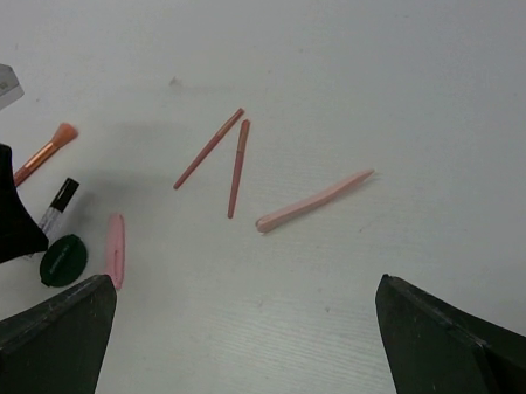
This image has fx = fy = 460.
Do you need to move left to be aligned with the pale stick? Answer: no
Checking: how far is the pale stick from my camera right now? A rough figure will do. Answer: The camera is 38 centimetres from the pale stick.
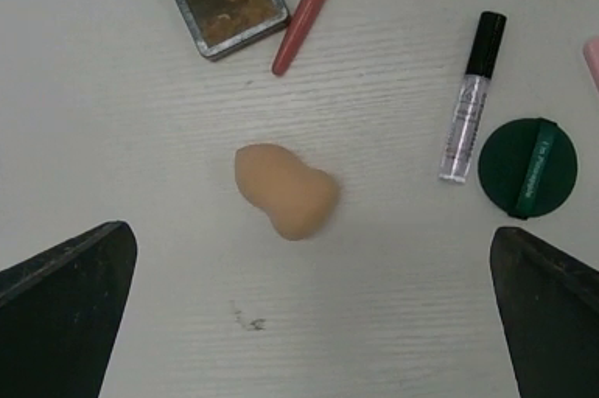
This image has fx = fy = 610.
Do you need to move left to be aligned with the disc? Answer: no
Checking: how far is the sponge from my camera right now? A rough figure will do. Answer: The camera is 29 centimetres from the sponge.
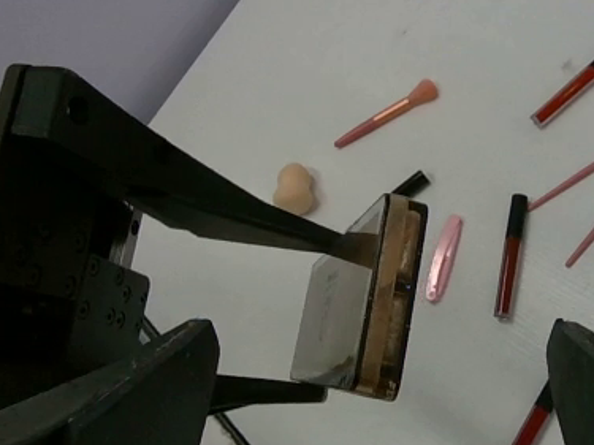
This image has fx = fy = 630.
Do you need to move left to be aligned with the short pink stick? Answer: no
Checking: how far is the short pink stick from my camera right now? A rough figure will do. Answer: The camera is 53 centimetres from the short pink stick.
